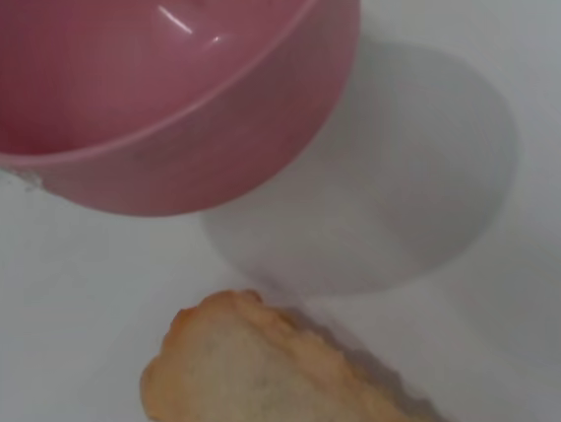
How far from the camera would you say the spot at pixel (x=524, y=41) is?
It's roughly 279 mm from the lens.
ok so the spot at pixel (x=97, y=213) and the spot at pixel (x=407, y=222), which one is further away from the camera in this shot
The spot at pixel (x=97, y=213) is the more distant one.
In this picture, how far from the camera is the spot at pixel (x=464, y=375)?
Maybe 213 mm.
